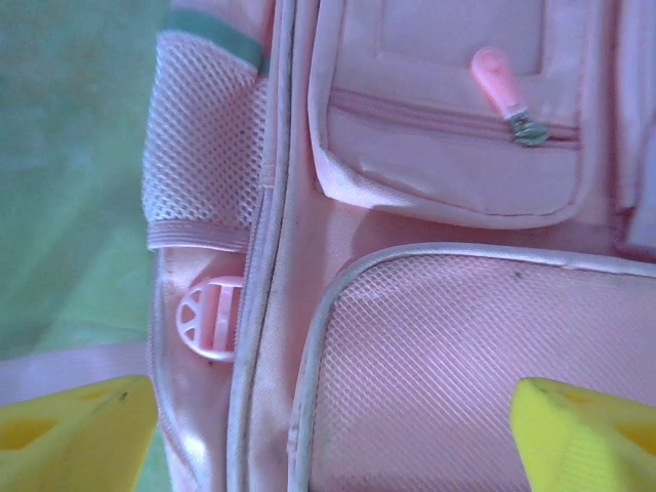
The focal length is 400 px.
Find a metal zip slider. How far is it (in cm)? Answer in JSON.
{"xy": [490, 64], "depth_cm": 15.5}
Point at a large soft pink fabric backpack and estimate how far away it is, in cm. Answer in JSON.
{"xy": [400, 194], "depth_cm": 14.4}
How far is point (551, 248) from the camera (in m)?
0.154
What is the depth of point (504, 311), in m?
0.139
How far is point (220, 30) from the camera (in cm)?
15.1
